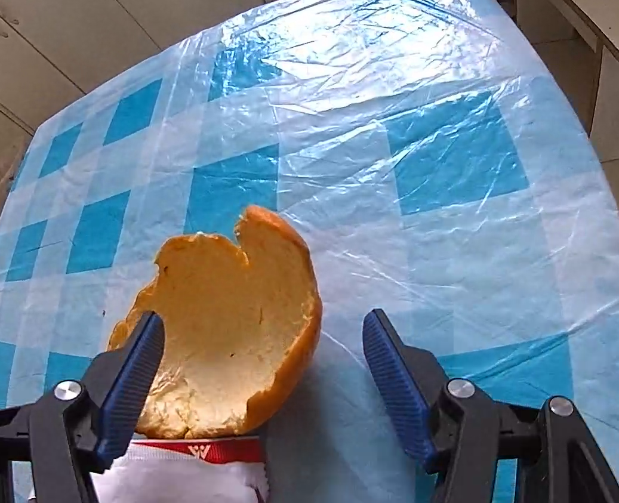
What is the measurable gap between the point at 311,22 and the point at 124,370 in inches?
9.22

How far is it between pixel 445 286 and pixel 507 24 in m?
0.154

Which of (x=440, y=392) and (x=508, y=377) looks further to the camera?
(x=508, y=377)

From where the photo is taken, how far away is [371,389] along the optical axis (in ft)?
0.392

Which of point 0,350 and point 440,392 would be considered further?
point 0,350

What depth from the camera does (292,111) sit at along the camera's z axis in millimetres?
187

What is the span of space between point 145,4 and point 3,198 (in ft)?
2.870

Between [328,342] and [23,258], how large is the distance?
0.276 m

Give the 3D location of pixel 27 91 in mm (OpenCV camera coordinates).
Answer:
(-1012, -575, 947)

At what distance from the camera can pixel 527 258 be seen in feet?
0.375

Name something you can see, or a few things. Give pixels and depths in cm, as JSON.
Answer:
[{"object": "orange peel", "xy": [227, 334], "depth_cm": 14.2}]

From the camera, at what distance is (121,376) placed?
0.264 feet

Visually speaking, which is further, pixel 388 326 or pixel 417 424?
pixel 388 326

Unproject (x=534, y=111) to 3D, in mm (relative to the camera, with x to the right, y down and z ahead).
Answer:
(102, -58, 132)

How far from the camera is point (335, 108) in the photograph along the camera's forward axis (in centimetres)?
17.6

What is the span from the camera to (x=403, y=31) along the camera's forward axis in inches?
7.07

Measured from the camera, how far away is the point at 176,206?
19.3 centimetres

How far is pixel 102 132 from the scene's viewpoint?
0.268 meters
